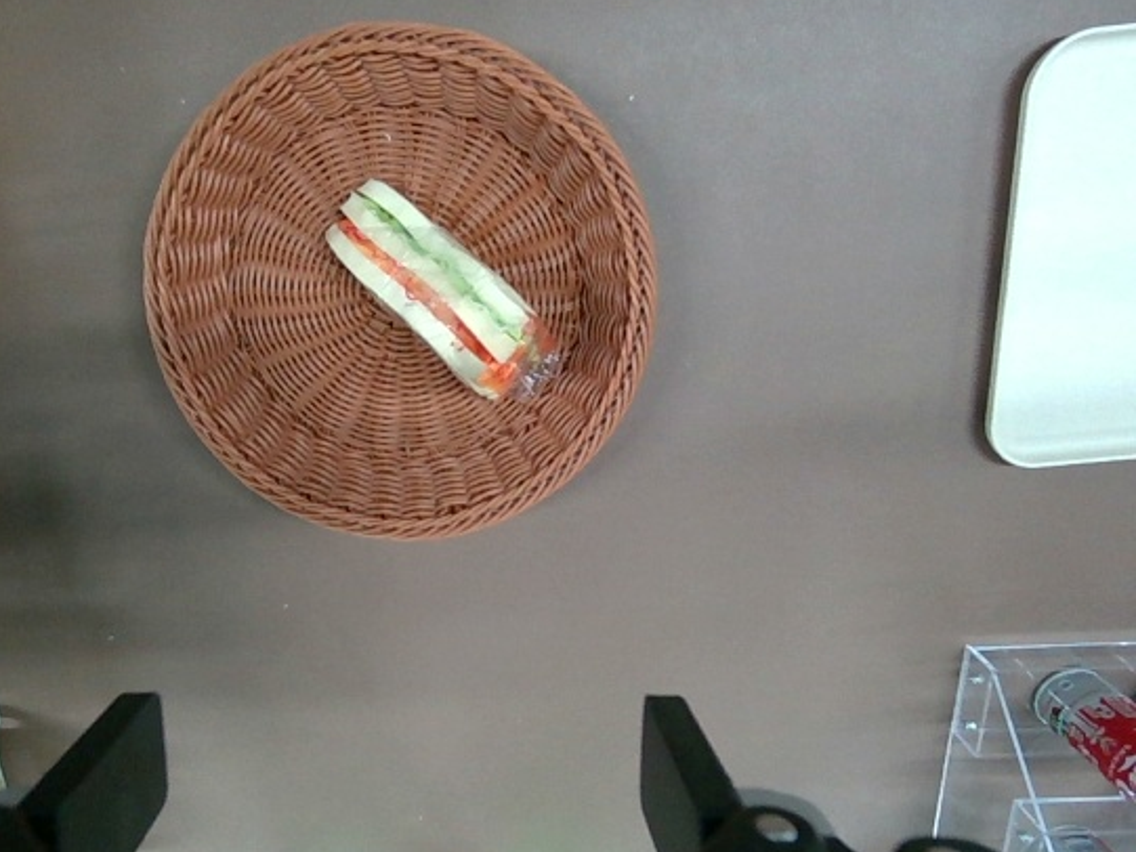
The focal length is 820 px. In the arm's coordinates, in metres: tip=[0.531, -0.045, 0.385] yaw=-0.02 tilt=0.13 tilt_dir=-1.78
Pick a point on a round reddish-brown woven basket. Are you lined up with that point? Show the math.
Round reddish-brown woven basket: at (257, 416)
Where the gripper would land: (461, 358)
Gap right in the picture ≈ -0.129 m
Gap up in the picture ≈ -0.032 m
Picture right, in the arm's axes = (cos(yaw), sin(yaw)) = (cos(-0.02), sin(-0.02)) = (1.000, -0.020)
Picture up, in the arm's axes = (-sin(yaw), cos(yaw)) = (0.020, 1.000)
Move = gap right * picture right + gap up * picture up = -0.129 * (1.000, -0.020) + (-0.032) * (0.020, 1.000) = (-0.130, -0.029) m
Target = tip + move = (0.531, -0.045) + (-0.130, -0.029) = (0.401, -0.074) m
Distance to move = sqrt((-0.130)^2 + (-0.029)^2) = 0.133 m
Lined up (within 0.02 m)? 0.133 >= 0.02, so no
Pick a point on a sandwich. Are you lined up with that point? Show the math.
Sandwich: at (439, 290)
Where the gripper would land: (461, 358)
Gap right in the picture ≈ -0.007 m
Gap up in the picture ≈ 0.054 m
Picture right, in the arm's axes = (cos(yaw), sin(yaw)) = (cos(-0.02), sin(-0.02)) = (1.000, -0.020)
Picture up, in the arm's axes = (-sin(yaw), cos(yaw)) = (0.020, 1.000)
Move = gap right * picture right + gap up * picture up = -0.007 * (1.000, -0.020) + 0.054 * (0.020, 1.000) = (-0.006, 0.054) m
Target = tip + move = (0.531, -0.045) + (-0.006, 0.054) = (0.525, 0.009) m
Distance to move = sqrt((-0.006)^2 + 0.054^2) = 0.054 m
Lined up (within 0.02 m)? 0.054 >= 0.02, so no
